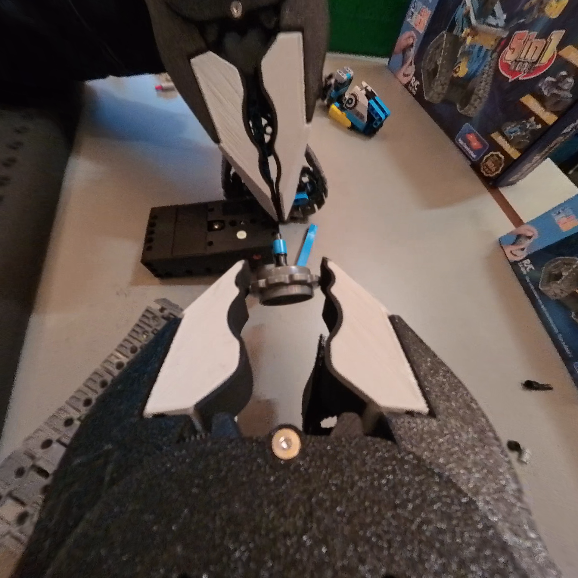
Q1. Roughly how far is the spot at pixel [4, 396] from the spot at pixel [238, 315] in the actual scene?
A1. I get 16.6 cm.

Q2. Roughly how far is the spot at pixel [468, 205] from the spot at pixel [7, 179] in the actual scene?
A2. I get 47.5 cm.

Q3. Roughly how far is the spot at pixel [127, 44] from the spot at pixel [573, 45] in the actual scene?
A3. I get 41.2 cm.

